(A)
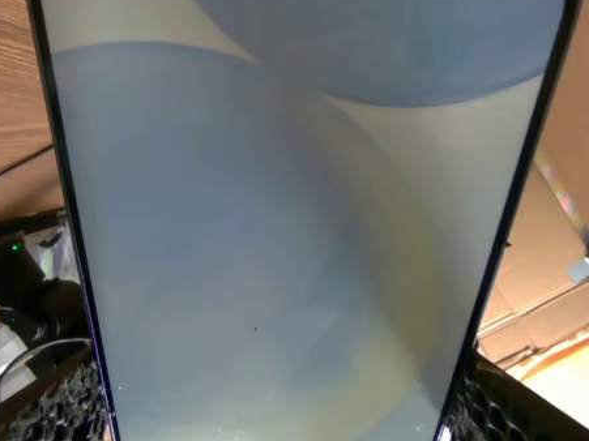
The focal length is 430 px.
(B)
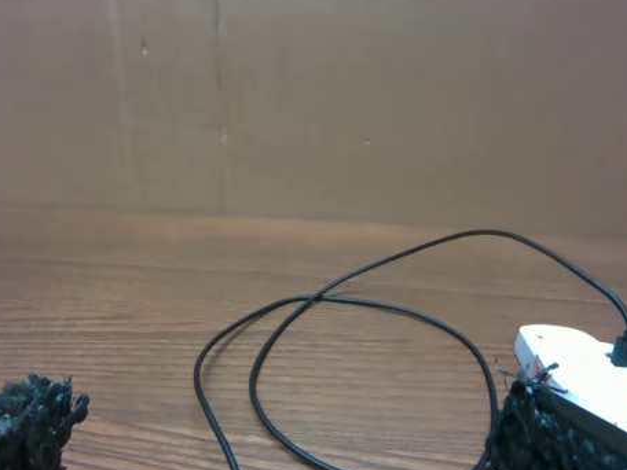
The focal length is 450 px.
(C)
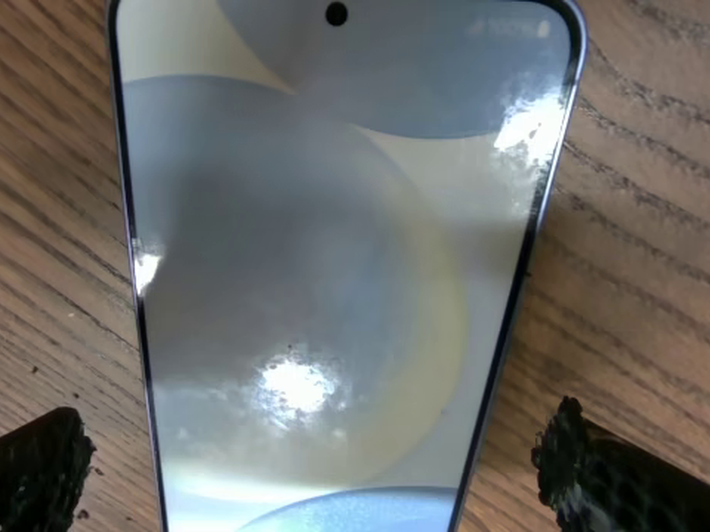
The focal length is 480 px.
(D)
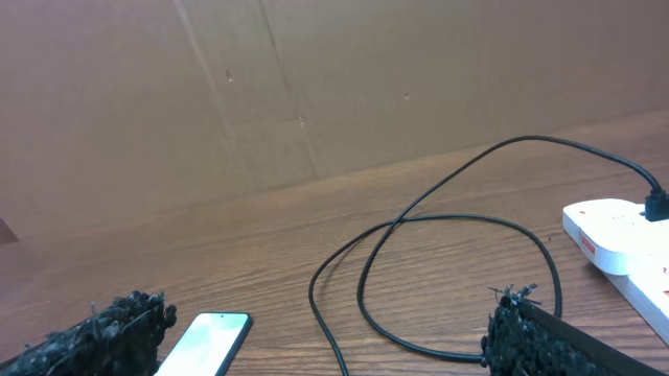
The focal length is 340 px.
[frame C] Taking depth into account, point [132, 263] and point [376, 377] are 5.7 cm apart.
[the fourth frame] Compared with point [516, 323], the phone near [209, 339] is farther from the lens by 26.5 cm.
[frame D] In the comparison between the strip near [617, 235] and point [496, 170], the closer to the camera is the strip near [617, 235].
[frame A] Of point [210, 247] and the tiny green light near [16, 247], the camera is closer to point [210, 247].
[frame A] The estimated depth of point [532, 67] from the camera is 6.1 cm.
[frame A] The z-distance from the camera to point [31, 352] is 50.4 cm.
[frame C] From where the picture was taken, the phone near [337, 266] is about 9.1 cm away.
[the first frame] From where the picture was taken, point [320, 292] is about 7.7 cm away.
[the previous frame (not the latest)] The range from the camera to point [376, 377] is 10.1 cm.
